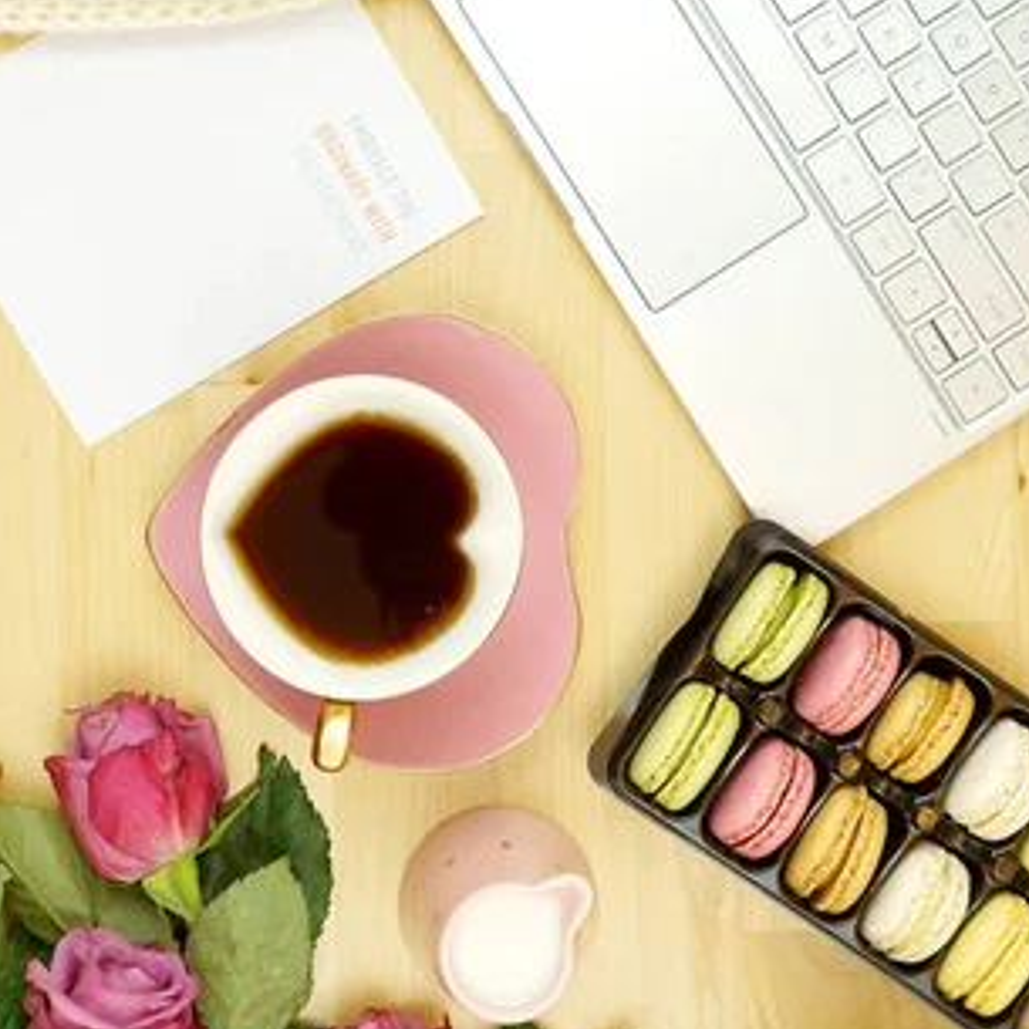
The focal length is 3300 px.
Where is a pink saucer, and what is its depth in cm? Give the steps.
Location: (544, 571)
Opposite edges: (416, 315), (440, 767)
Size in pixels = √((440 - 416)² + (767 - 315)²) = 453 px
Physical size ≈ 14.6 cm
Depth = focal length · physical size / size in pixels = 3300 · 14.6 / 453 = 106.4 cm
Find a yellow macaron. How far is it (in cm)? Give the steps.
Location: (993, 956)
Opposite edges: (963, 1007), (1027, 902)
Size in pixels = √((1027 - 963)² + (1007 - 902)²) = 123 px
Physical size ≈ 3.9 cm
Depth = focal length · physical size / size in pixels = 3300 · 3.9 / 123 = 104.6 cm
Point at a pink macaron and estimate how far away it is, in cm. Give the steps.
Location: (764, 801)
Opposite edges: (733, 851), (794, 747)
Size in pixels = √((794 - 733)² + (851 - 747)²) = 121 px
Physical size ≈ 3.8 cm
Depth = focal length · physical size / size in pixels = 3300 · 3.8 / 121 = 103.6 cm
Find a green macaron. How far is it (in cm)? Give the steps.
Location: (686, 747)
Opposite edges: (652, 797), (716, 693)
Size in pixels = √((716 - 652)² + (797 - 693)²) = 122 px
Physical size ≈ 3.8 cm
Depth = focal length · physical size / size in pixels = 3300 · 3.8 / 122 = 102.8 cm
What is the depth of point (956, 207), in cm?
106.1
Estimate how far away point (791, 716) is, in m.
1.044
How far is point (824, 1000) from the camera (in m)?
1.085
